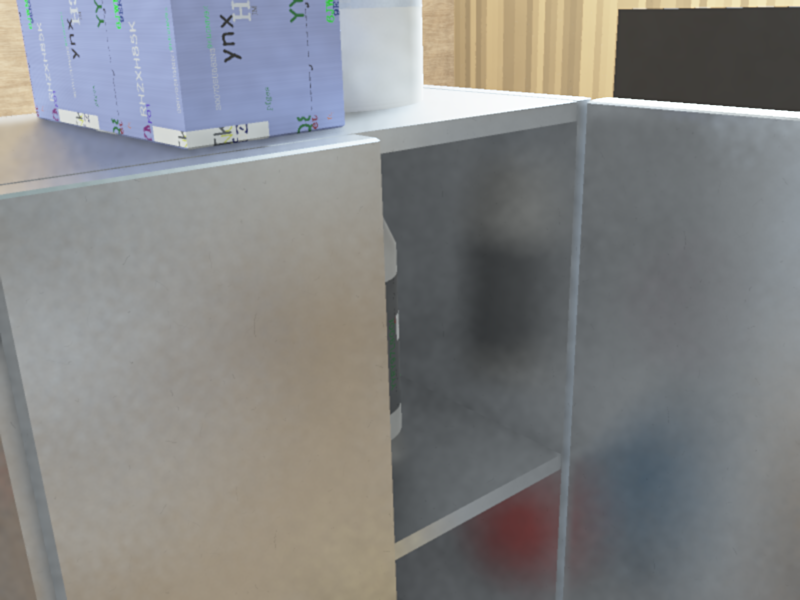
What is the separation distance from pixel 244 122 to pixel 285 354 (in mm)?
77

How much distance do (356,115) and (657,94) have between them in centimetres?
83.0

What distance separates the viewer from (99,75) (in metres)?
0.286

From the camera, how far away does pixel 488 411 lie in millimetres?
442

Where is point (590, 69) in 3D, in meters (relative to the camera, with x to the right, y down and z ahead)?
(0.815, -0.986, 3.473)

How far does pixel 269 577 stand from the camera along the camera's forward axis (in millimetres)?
283

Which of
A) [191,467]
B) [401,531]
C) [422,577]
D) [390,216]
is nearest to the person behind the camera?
[191,467]

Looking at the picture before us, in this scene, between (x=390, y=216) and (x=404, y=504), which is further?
(x=390, y=216)

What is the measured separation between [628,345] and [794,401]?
2.94 inches

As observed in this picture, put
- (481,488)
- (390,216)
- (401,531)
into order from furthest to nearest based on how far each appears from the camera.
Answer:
(390,216) → (481,488) → (401,531)

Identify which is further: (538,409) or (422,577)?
(422,577)

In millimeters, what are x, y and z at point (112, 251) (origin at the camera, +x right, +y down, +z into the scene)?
(-77, -13, 218)

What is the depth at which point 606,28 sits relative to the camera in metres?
3.375

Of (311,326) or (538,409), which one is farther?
(538,409)

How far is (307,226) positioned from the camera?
0.841ft

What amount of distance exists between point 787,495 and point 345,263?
0.655 feet

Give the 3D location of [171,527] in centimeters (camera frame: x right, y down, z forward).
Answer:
(-7.1, 7.1, 25.2)

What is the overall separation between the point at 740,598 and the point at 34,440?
293 millimetres

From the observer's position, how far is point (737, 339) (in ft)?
1.054

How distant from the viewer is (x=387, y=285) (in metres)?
0.396

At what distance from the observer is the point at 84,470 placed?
0.228 metres

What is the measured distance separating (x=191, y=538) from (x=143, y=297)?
82 mm

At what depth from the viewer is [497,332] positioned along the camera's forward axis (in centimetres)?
42.2
